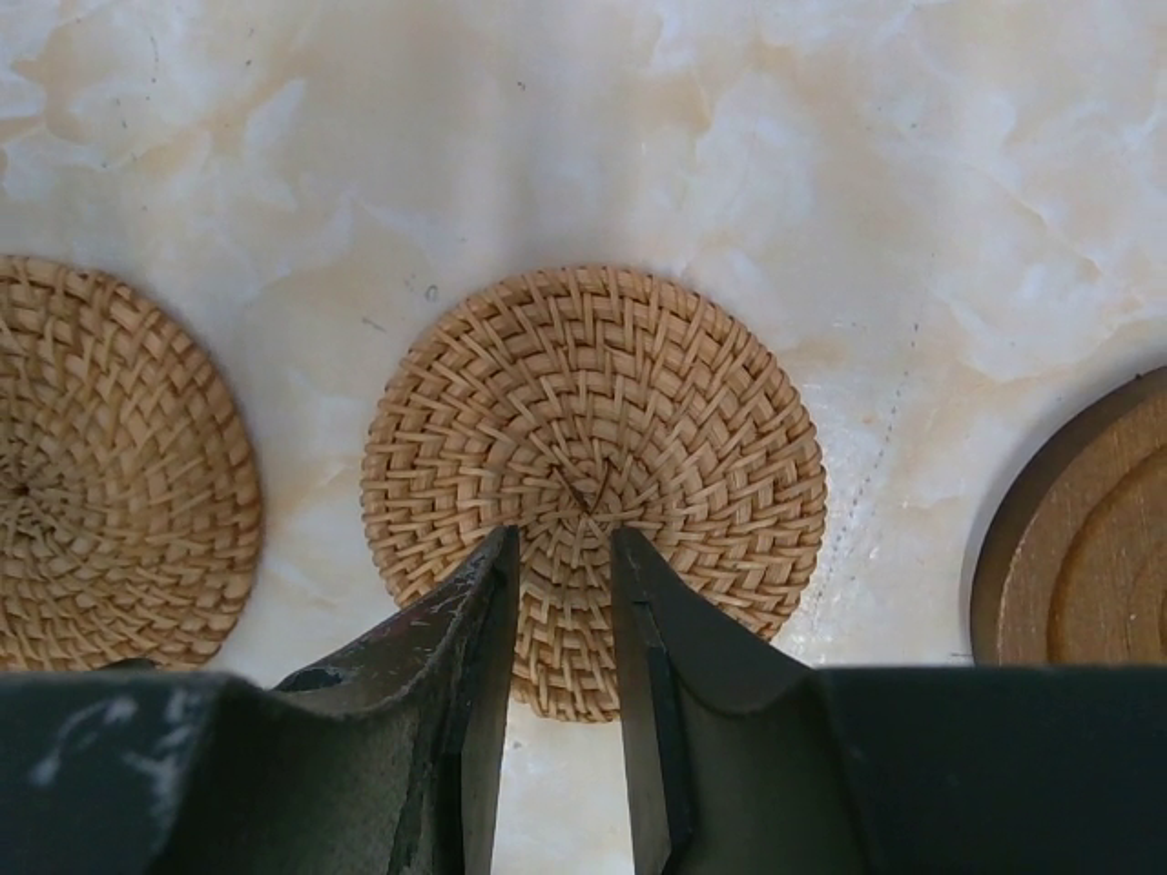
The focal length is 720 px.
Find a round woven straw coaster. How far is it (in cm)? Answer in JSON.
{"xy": [586, 401], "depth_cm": 14.8}
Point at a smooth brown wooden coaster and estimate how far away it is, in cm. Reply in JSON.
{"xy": [1071, 569], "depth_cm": 14.5}
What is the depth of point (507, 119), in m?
0.144
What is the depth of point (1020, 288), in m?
0.144
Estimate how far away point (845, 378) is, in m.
0.149
